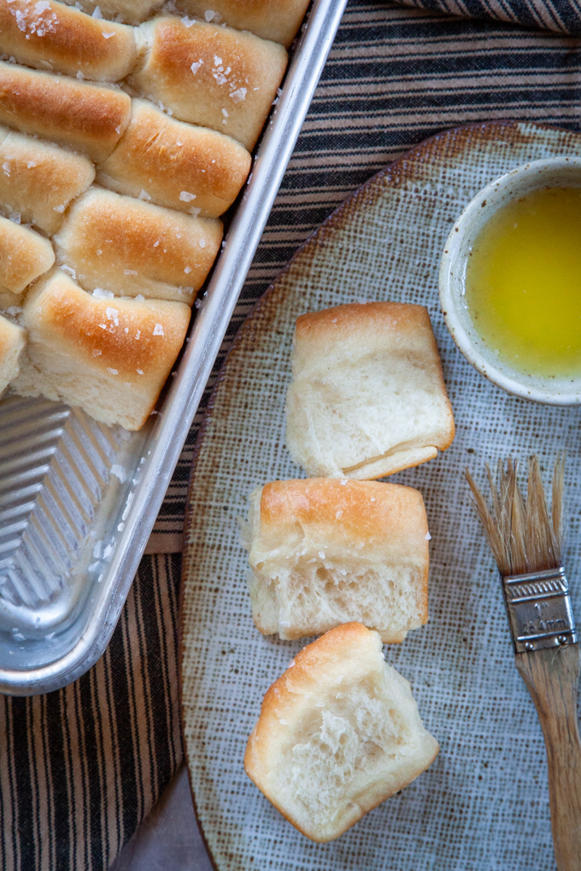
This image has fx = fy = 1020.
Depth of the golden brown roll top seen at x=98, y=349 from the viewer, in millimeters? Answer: 363 millimeters from the camera.
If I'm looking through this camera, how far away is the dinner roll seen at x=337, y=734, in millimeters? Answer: Its depth is about 386 millimeters.
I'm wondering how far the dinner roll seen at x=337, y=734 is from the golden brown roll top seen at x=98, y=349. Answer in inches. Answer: roughly 6.7 inches
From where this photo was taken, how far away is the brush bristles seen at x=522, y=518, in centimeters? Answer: 40.5 centimeters.
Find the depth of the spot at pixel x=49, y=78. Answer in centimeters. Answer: 35.1 centimeters or so.
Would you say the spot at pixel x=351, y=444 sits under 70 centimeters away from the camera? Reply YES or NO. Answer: YES
